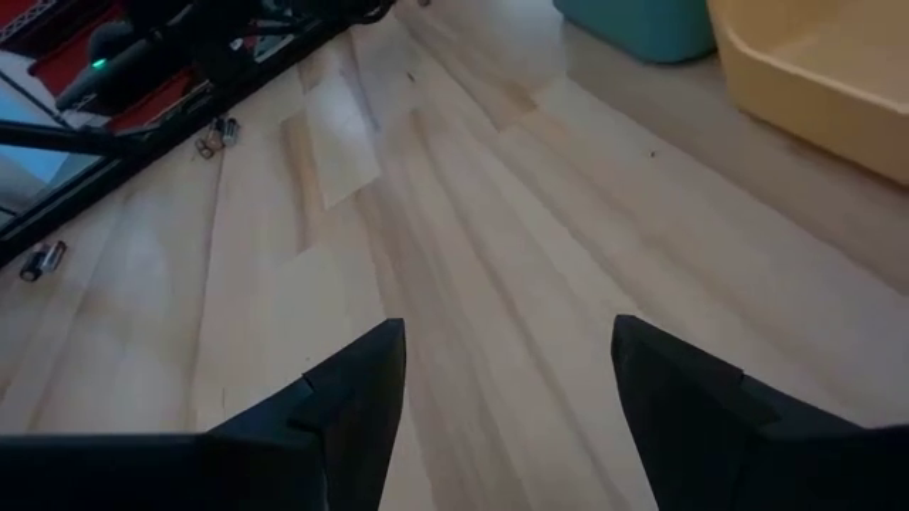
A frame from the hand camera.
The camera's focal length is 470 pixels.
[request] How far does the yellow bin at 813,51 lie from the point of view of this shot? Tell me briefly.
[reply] 0.183 m from the camera.
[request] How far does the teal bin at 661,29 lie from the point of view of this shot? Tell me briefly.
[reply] 0.204 m from the camera.
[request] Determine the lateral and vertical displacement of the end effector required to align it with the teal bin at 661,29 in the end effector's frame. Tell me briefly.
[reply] Move 0.079 m to the right and 0.079 m up.
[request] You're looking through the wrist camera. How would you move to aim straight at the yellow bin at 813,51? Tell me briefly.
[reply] It needs 0.131 m to the right and 0.068 m up.
